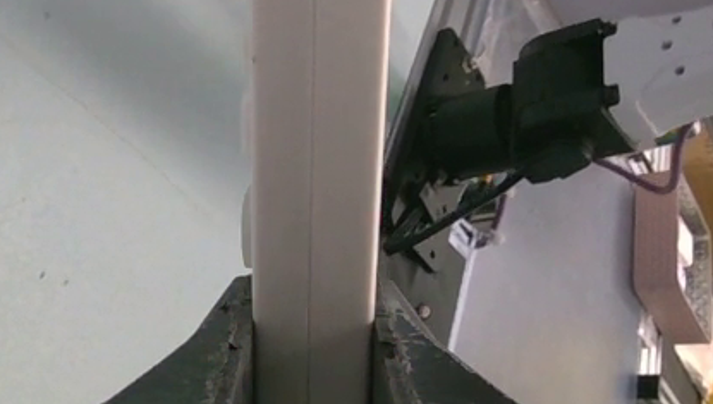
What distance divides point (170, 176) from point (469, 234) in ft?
0.967

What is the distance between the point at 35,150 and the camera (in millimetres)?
308

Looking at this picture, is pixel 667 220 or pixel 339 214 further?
pixel 667 220

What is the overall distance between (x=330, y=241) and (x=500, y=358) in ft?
1.706

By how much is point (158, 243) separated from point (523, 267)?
39.7cm

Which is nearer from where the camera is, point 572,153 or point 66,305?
point 66,305

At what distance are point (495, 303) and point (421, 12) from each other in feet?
0.794

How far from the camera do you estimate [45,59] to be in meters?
0.318

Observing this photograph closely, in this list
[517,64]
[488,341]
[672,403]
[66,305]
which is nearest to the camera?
[66,305]

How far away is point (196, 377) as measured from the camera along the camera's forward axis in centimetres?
9.2

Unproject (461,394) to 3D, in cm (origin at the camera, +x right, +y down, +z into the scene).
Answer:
(1.2, 2.2, 8.7)

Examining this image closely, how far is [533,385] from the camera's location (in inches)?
25.45

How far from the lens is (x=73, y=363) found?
30.7 cm

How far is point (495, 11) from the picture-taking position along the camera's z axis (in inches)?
27.26

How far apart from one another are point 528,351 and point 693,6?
399 millimetres

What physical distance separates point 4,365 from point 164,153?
12.6 centimetres

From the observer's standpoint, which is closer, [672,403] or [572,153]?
[572,153]

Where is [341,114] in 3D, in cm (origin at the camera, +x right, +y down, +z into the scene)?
(-0.2, -1.2, 10.5)

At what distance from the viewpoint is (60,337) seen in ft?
1.001

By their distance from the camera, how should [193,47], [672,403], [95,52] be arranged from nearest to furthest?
[95,52] → [193,47] → [672,403]

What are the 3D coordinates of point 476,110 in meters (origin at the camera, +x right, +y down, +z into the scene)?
(0.084, -0.064, 0.525)

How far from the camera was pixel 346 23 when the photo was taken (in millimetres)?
101

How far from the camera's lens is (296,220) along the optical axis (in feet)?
0.363
